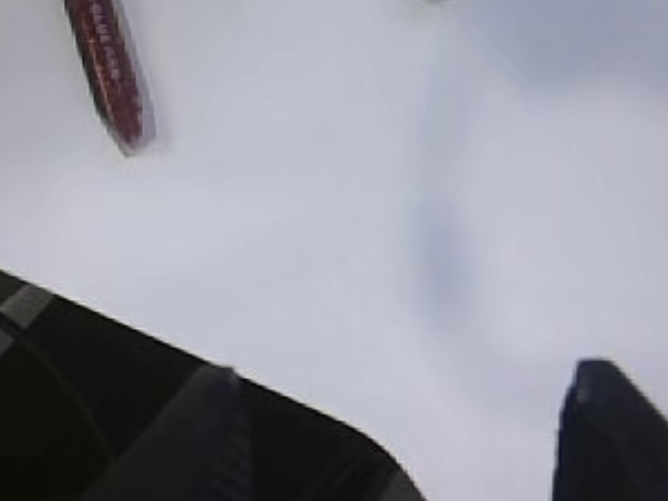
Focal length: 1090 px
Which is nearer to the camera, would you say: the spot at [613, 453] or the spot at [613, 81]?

The spot at [613, 453].

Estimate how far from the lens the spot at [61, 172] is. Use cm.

It's roughly 37.0 centimetres from the lens.

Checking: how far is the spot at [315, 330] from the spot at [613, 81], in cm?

Best guess: 12.3 centimetres.

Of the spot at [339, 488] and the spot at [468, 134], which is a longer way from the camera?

That would be the spot at [339, 488].

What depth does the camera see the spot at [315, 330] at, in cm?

Somewhere near 35.7 centimetres.

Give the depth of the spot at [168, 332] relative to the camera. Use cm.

Approximately 36.8 centimetres.

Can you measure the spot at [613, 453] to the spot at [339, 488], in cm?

About 76.7 centimetres, straight-line.

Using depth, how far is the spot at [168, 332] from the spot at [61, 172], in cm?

I'd say 6.4 centimetres.

